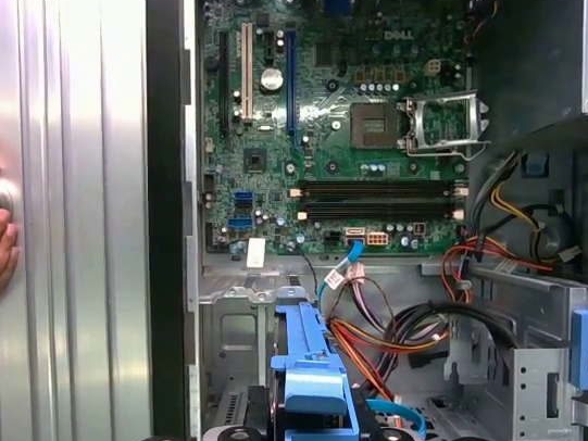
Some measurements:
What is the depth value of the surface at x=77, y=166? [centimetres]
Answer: Its depth is about 41.2 cm.
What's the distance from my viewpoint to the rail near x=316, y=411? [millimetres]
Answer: Somewhere near 114 mm.
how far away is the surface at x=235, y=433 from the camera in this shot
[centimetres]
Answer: That's 10.6 cm.
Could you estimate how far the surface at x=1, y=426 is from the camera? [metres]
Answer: That's 0.405 m.
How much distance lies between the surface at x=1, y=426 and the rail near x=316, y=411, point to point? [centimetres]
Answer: I get 44.5 cm.
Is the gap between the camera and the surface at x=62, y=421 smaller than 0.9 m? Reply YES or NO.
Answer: YES
